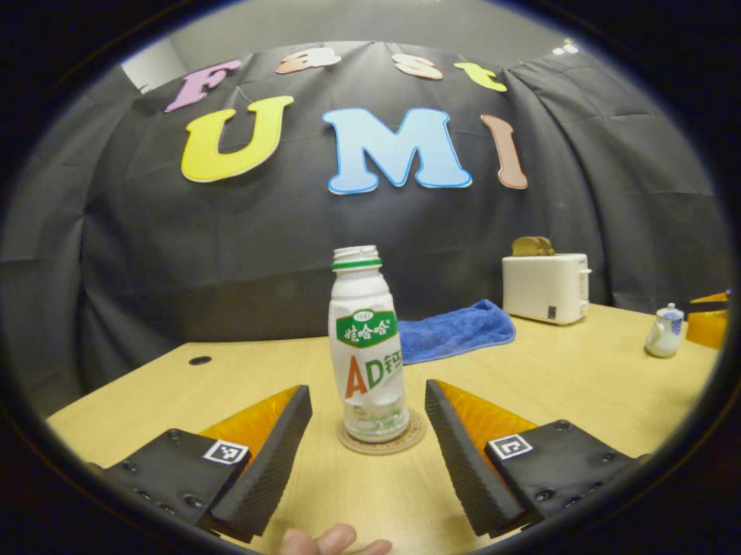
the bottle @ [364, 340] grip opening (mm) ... 56
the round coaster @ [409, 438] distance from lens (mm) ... 210
